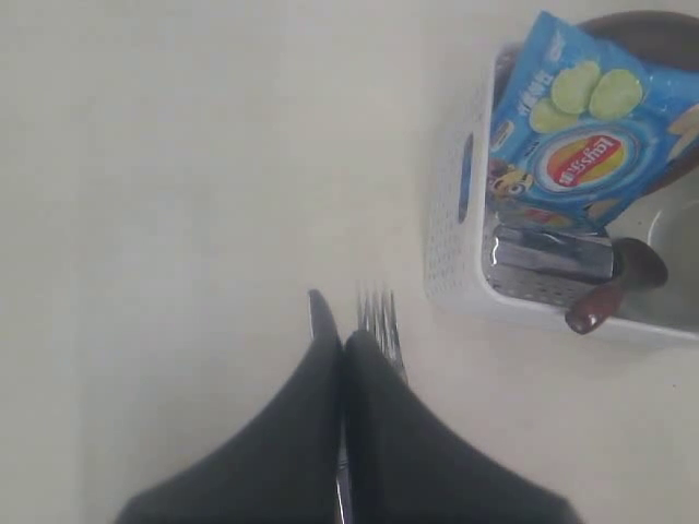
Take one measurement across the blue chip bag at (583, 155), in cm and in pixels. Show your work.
Physical span ~ 10.2 cm
Endpoints: (554, 228), (626, 52)
Span in the image = sqrt((626 - 554)**2 + (228 - 52)**2) = 190 px
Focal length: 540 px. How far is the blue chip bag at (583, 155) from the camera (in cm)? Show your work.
Distance = focal length * physical span / span in the image = 540 * 10.2 / 190 = 29.0 cm
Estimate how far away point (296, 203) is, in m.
0.34
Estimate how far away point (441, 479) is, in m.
0.06
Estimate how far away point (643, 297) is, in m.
0.37
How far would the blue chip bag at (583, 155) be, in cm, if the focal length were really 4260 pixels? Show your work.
Distance = focal length * physical span / span in the image = 4260 * 10.2 / 190 = 228.7 cm
